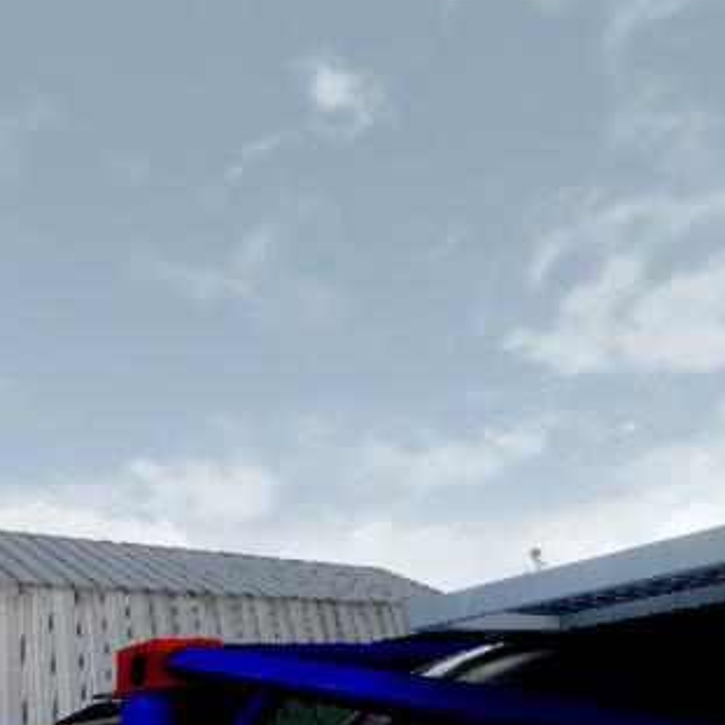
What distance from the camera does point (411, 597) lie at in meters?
59.1

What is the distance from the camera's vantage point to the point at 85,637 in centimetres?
3766

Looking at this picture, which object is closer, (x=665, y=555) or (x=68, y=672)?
(x=665, y=555)

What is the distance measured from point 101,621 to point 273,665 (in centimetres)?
4172

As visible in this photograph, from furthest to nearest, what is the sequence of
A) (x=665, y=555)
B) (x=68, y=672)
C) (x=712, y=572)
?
(x=68, y=672)
(x=712, y=572)
(x=665, y=555)

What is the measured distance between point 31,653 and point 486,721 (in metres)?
40.1

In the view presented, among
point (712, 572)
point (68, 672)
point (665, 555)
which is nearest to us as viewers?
point (665, 555)

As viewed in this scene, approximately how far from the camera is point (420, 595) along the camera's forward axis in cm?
6180

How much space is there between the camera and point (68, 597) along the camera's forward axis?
38483 millimetres

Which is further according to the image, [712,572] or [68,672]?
[68,672]

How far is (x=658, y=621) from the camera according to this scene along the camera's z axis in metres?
2.03

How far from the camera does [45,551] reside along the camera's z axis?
45.8m

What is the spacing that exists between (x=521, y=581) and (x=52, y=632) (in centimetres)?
4097

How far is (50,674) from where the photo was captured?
35.3 m

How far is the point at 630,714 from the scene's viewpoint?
54.9 inches

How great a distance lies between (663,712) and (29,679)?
39982mm

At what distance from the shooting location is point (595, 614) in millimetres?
1923

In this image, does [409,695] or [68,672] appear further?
[68,672]

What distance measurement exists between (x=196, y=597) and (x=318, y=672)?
45387 mm

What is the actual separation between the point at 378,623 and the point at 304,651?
54.0 m

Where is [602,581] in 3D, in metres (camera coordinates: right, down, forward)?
(0.44, 0.42, 1.33)

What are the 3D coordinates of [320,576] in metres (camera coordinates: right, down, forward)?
(-3.38, 18.14, 59.15)

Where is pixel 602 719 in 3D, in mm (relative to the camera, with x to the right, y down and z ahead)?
(481, 726, 1404)
